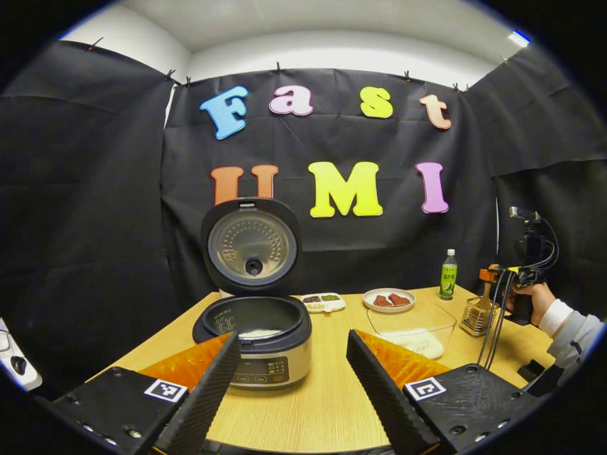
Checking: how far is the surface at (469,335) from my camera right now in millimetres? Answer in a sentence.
Along the camera's viewing axis, the surface at (469,335) is 407 millimetres out.
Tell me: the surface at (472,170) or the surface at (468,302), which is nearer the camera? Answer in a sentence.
Between the surface at (472,170) and the surface at (468,302), the one that comes first in depth is the surface at (468,302).
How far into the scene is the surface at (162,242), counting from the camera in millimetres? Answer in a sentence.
The surface at (162,242) appears at a camera distance of 923 millimetres.
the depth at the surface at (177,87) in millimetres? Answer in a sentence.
The surface at (177,87) appears at a camera distance of 933 millimetres.
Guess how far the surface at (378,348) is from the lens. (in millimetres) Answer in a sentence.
Seen from the camera, the surface at (378,348) lies at a depth of 111 millimetres.
